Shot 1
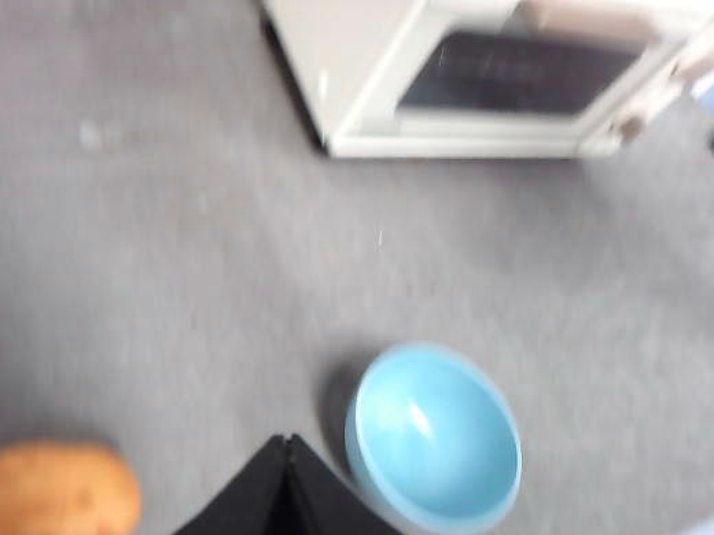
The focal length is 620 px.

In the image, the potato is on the left.
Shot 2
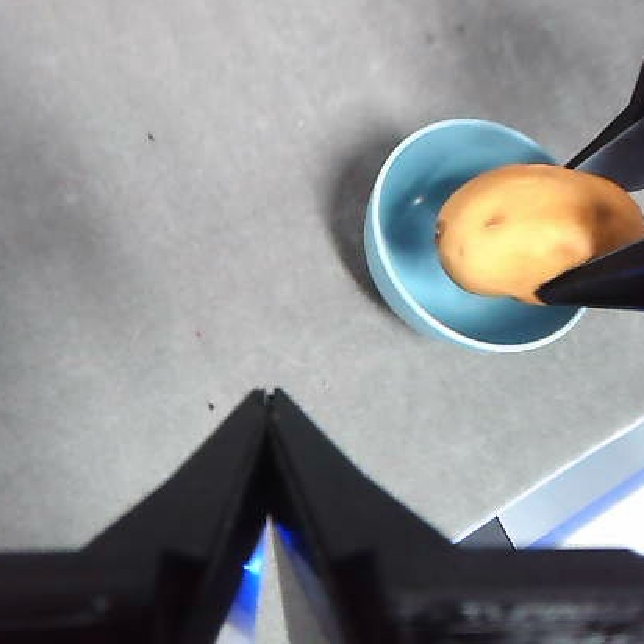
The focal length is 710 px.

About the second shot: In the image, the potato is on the right.
